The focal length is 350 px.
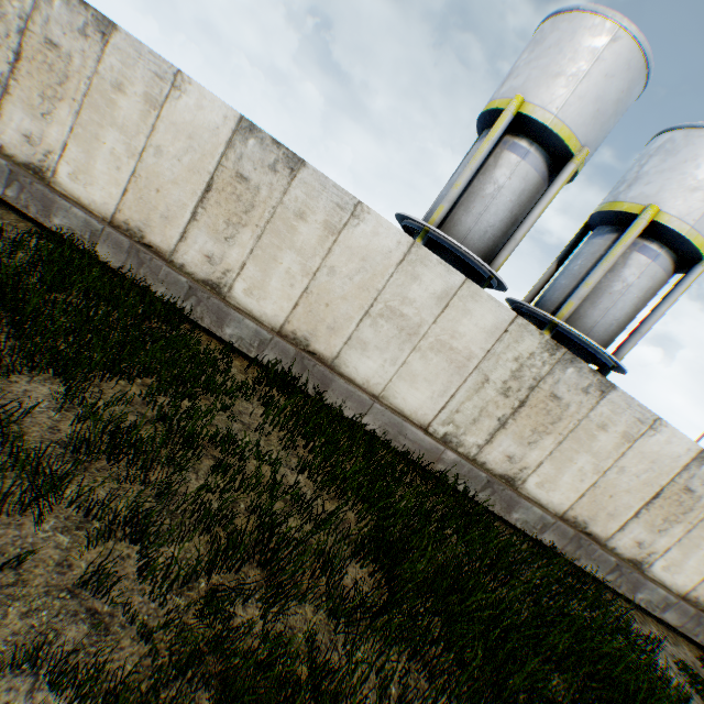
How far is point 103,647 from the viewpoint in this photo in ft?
7.59

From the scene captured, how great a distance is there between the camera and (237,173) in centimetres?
629

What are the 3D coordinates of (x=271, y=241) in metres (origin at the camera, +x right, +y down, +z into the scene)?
(-1.51, -2.06, 6.56)

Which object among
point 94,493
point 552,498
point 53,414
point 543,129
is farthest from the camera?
point 543,129

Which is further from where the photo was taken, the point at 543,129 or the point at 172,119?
the point at 543,129

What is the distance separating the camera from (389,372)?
7.10m

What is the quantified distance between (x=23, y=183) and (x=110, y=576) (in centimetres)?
740

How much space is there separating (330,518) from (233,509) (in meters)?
1.10

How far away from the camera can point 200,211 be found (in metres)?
6.48

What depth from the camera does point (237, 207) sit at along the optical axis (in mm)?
6438

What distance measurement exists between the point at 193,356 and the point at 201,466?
2320 mm

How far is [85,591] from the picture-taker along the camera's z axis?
2.50 metres

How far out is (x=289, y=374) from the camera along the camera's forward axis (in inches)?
282

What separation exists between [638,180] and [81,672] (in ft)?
57.3

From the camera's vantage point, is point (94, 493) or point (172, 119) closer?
point (94, 493)

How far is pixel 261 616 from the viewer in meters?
3.06

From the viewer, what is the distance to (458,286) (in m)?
6.63

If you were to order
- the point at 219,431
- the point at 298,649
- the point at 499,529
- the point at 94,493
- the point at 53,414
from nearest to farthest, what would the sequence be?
the point at 298,649, the point at 94,493, the point at 53,414, the point at 219,431, the point at 499,529

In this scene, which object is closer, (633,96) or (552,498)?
(552,498)

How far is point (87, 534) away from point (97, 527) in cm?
23

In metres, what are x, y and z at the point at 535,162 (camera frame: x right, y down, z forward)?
(6.02, -6.24, 11.58)

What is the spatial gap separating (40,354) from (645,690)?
30.2ft

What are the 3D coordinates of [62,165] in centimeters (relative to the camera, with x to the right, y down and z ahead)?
(-525, -338, 638)
